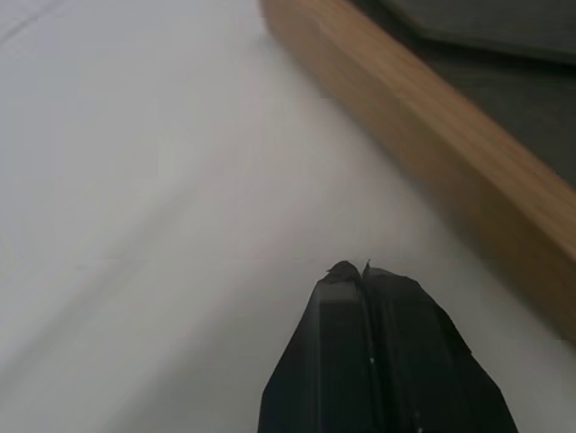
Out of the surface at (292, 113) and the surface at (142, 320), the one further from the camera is the surface at (292, 113).
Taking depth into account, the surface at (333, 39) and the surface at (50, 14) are 11.2 centimetres apart.
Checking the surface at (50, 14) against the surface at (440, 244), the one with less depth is the surface at (440, 244).
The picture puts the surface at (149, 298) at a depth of 11.1 centimetres.
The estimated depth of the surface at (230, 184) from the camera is 12.3 centimetres.
